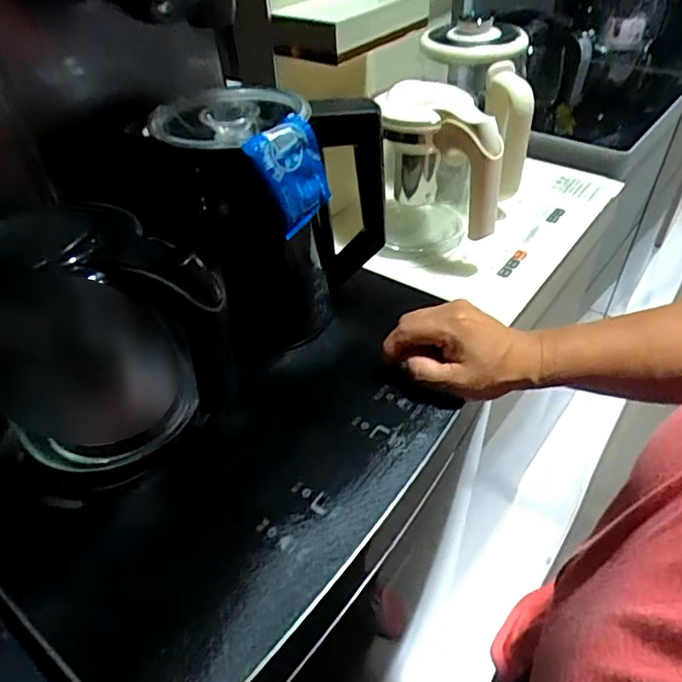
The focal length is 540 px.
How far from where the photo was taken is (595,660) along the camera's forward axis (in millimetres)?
215

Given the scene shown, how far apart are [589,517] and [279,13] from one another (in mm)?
1317

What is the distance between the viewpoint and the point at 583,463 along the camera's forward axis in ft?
4.333

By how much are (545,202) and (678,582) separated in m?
0.612

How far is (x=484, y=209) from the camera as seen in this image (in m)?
0.548

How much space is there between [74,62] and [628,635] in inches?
22.48

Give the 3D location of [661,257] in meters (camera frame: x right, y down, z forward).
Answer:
(1.467, -0.380, 2.451)

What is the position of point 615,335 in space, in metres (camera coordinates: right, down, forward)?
(0.208, -0.004, 0.407)

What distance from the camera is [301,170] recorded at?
378 millimetres

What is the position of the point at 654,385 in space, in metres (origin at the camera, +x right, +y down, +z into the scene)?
(0.234, 0.033, 0.400)

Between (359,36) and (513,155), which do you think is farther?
(513,155)

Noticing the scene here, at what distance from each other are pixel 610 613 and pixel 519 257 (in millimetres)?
465

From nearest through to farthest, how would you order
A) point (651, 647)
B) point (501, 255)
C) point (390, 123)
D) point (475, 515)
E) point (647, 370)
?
point (651, 647)
point (647, 370)
point (390, 123)
point (501, 255)
point (475, 515)

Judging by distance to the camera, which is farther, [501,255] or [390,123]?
[501,255]

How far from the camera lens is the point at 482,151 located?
517mm

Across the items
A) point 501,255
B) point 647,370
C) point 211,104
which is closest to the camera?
point 647,370

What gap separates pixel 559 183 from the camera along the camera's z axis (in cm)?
76.6

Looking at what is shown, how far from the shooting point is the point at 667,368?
1.258ft

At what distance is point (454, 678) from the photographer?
3.456 feet

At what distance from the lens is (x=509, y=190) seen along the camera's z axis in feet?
2.125

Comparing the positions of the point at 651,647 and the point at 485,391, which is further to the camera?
the point at 485,391

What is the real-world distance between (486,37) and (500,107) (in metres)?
0.093

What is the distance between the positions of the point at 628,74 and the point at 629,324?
1141 millimetres
